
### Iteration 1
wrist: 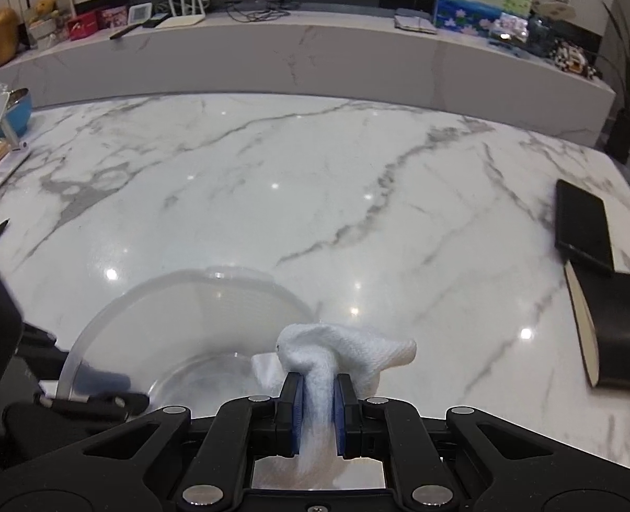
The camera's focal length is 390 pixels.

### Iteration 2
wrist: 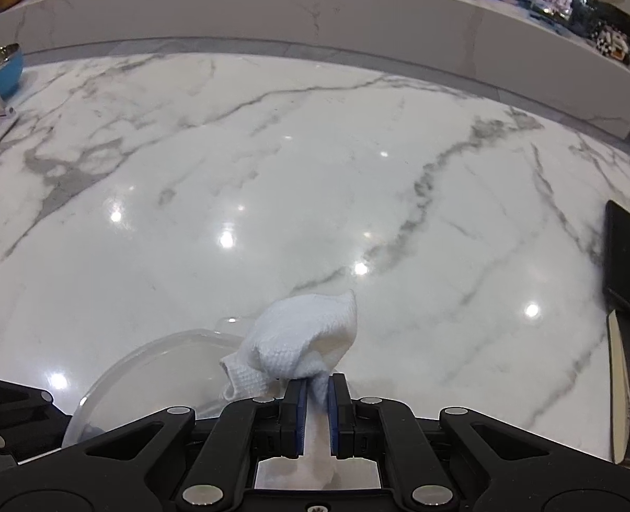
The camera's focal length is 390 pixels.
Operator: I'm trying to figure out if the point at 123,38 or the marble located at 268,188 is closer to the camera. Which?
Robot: The marble located at 268,188
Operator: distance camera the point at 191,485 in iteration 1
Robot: 54 millimeters
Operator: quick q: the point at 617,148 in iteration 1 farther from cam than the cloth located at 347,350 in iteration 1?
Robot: Yes
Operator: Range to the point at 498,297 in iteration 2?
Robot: 278 millimeters
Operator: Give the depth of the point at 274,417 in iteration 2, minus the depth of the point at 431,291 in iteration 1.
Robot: -211 millimeters
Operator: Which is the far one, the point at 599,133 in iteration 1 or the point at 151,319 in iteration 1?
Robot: The point at 599,133 in iteration 1
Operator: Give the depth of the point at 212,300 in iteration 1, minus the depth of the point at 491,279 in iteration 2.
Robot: -48 millimeters
